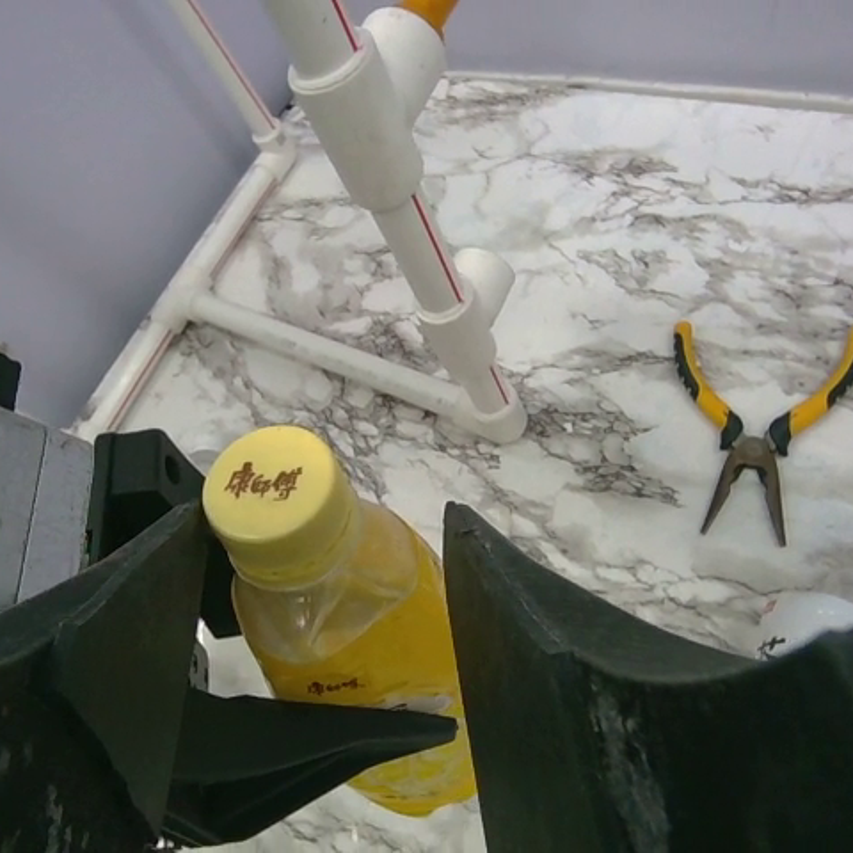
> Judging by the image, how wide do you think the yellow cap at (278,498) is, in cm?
2.7
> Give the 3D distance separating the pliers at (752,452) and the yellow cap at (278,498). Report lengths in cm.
39.3
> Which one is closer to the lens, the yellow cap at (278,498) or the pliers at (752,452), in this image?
yellow cap
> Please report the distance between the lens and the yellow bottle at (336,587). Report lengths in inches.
6.1
